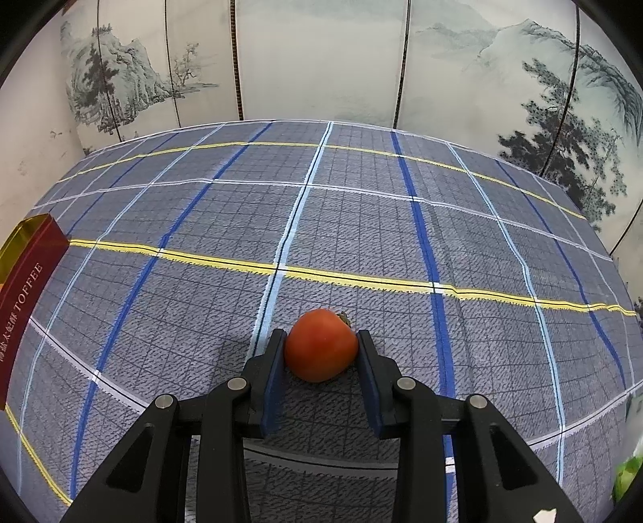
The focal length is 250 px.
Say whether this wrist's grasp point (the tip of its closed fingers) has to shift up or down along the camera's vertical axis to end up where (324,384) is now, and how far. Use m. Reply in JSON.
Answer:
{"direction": "down", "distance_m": 0.018}

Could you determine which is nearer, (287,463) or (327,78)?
(287,463)

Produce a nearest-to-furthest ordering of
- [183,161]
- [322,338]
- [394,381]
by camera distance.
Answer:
[394,381] < [322,338] < [183,161]

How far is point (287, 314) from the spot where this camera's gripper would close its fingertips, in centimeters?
2.5

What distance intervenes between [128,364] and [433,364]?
0.178 metres

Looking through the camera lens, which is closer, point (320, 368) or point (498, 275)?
point (320, 368)

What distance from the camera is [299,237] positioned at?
177 mm

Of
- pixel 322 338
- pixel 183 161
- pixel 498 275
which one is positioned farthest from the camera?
pixel 183 161

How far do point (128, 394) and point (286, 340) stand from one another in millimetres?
104

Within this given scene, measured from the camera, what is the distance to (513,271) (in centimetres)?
16.1

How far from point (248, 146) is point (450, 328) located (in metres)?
0.317

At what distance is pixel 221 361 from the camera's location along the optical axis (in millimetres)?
118

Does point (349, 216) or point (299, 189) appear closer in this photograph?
point (349, 216)

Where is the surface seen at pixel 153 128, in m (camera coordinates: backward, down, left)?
(-0.873, -0.730, 0.834)

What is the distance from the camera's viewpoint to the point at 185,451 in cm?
5.7

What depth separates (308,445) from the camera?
0.093m

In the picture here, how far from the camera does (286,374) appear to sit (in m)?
0.115

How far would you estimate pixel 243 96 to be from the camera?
606mm

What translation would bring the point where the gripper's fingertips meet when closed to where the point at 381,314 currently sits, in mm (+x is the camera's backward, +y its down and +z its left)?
(-9, -13, -35)

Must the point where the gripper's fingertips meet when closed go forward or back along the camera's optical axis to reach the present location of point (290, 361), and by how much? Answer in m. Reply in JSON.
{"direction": "back", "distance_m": 0.025}

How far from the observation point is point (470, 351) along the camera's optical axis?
0.120m

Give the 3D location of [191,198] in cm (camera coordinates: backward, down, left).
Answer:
(-21.4, -7.4, 12.7)

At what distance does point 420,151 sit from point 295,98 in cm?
51.2

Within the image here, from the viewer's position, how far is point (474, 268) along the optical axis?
162 millimetres

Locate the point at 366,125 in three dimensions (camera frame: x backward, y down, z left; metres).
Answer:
(-0.363, -0.253, -0.081)

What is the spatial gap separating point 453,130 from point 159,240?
0.747m

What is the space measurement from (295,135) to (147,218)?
235mm
